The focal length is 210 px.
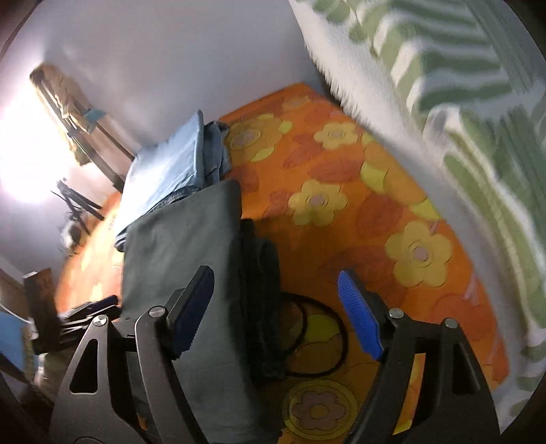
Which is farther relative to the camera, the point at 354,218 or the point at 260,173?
the point at 260,173

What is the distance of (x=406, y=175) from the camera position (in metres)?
0.194

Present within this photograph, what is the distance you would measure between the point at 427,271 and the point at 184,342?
6.94 inches

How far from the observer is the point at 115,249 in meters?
0.347

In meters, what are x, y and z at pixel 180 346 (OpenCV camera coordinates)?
(-0.034, 0.049, 0.062)

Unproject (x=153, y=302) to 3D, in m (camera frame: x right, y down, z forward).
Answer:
(-0.134, 0.098, 0.195)

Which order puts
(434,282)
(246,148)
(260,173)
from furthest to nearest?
(246,148) → (260,173) → (434,282)

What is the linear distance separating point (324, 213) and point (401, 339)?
0.535 ft

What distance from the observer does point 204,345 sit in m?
0.136

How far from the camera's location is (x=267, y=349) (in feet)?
0.475

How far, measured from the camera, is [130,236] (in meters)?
0.261

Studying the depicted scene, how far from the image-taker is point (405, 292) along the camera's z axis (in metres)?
0.135

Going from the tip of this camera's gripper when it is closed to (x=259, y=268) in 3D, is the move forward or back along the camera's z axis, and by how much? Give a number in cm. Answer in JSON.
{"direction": "forward", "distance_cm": 5.4}

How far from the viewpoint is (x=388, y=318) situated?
6.5cm

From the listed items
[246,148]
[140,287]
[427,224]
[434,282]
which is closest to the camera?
[434,282]

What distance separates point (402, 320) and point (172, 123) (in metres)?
0.597

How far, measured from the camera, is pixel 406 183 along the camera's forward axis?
188 millimetres

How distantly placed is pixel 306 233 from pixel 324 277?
5.0 cm

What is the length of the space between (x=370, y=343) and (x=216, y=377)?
0.395 feet

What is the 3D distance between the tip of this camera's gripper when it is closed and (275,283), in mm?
56

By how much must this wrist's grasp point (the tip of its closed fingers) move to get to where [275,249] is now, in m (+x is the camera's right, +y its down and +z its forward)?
(0.002, -0.004, 0.072)

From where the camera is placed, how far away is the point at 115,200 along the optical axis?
1.691 feet

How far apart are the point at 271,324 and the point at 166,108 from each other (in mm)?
538

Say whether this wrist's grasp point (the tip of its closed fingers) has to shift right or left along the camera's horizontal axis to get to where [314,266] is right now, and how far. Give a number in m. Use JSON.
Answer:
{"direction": "right", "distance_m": 0.036}

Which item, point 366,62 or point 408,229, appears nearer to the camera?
point 408,229

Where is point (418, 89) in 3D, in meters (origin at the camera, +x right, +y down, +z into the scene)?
(0.157, -0.134, 0.155)

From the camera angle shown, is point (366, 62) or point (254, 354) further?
point (366, 62)
